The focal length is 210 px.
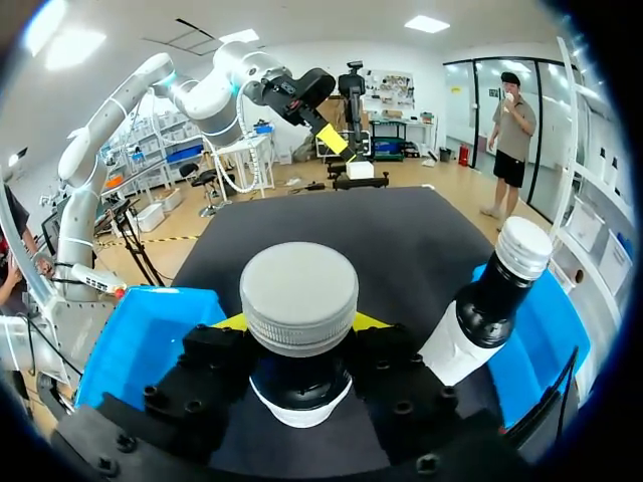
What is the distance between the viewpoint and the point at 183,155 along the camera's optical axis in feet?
11.338

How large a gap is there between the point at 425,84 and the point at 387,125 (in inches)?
61.09

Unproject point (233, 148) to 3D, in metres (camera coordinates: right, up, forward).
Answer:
(-0.776, 0.888, 1.942)

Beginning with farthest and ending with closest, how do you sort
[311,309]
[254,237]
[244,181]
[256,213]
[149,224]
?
[244,181]
[149,224]
[256,213]
[254,237]
[311,309]

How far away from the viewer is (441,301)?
0.266m

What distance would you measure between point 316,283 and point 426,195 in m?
0.623

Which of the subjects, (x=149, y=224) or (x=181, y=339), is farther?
(x=149, y=224)

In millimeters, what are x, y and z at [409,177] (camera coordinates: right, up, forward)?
(1463, 854, 2808)

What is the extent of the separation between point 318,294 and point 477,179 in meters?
3.947

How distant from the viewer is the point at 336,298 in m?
0.072

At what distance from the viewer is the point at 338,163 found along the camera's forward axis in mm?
3046

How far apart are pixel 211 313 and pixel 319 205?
16.21 inches

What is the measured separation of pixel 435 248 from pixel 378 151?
12.243 ft

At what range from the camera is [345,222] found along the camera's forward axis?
0.480 metres

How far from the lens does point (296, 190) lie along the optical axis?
270.2 cm

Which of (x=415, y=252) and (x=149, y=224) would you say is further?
(x=149, y=224)

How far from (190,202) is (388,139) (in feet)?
11.744

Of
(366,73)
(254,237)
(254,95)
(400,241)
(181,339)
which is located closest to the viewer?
(181,339)

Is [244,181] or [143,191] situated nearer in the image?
[244,181]

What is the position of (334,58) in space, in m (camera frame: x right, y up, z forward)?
(0.463, 3.389, 3.012)

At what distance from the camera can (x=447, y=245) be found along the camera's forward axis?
1.216ft

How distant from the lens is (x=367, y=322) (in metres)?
0.100

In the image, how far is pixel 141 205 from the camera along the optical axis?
2888mm
